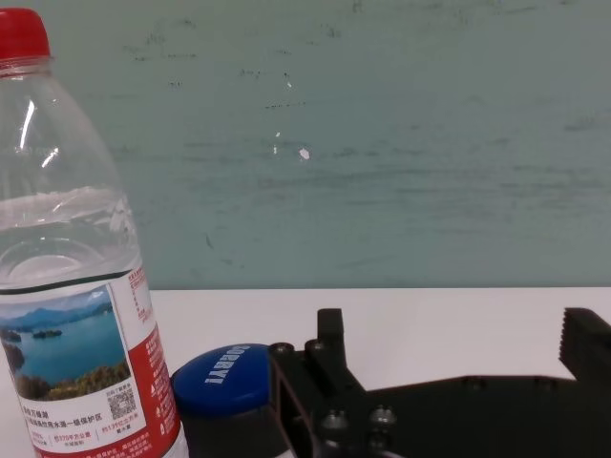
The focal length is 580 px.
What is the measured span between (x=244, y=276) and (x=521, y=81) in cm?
29.3

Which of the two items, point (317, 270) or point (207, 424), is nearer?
point (207, 424)

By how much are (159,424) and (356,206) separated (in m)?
0.285

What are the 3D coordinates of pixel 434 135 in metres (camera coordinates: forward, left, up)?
(0.458, -0.096, 0.080)

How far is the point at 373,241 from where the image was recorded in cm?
50.2

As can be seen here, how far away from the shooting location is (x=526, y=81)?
1.400 feet

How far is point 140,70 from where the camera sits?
0.508 metres

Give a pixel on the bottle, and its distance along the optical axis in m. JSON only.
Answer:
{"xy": [67, 287], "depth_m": 0.219}

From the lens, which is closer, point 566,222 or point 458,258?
point 566,222

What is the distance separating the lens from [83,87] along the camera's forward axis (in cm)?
53.0

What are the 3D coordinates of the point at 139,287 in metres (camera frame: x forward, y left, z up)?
(0.244, 0.073, -0.021)

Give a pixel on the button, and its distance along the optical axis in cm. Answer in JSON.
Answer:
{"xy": [224, 377], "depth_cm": 31.5}

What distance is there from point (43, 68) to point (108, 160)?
0.043 m

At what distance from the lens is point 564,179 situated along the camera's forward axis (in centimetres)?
44.3

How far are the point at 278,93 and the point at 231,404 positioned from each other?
0.907 feet

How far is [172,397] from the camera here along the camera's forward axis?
0.887 feet

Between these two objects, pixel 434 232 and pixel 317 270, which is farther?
pixel 317 270

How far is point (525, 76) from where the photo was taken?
0.426 m

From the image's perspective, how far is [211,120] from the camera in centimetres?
50.6
